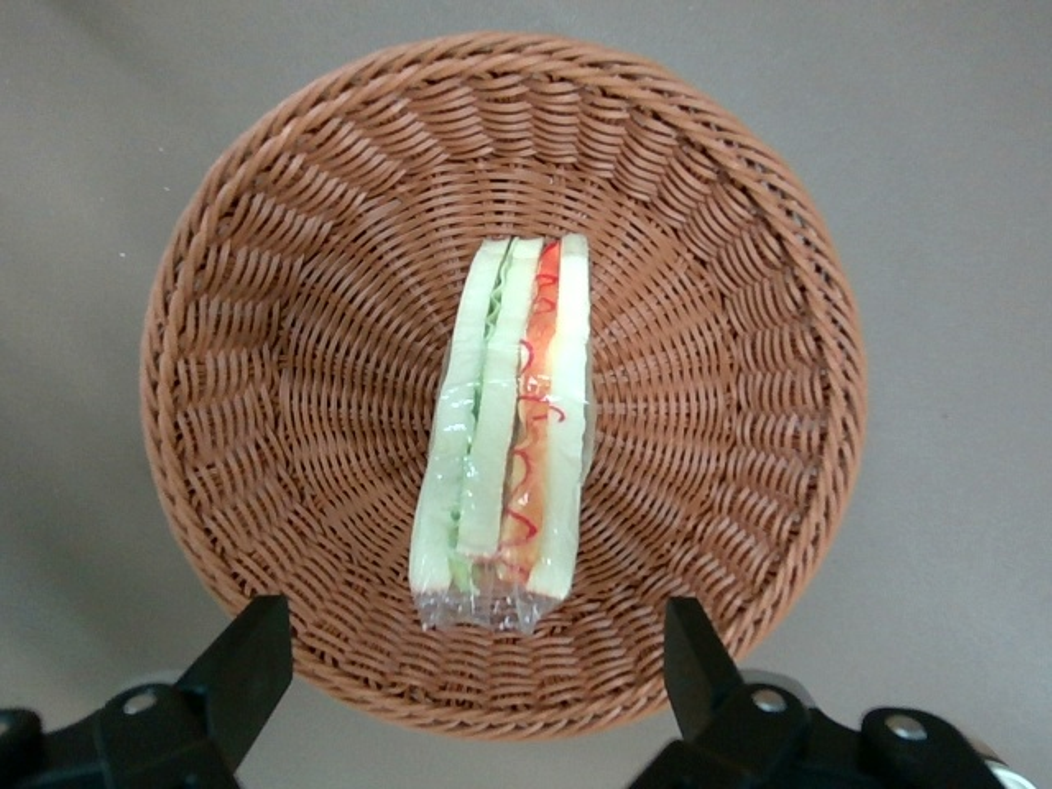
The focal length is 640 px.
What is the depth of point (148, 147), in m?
0.290
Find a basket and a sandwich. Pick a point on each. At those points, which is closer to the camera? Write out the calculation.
Basket: at (278, 344), depth ≈ 29.5 cm
Sandwich: at (502, 438), depth ≈ 20.8 cm
Comparison: 20.8 < 29.5
Answer: sandwich
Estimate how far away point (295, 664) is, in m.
0.281
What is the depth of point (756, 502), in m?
0.282
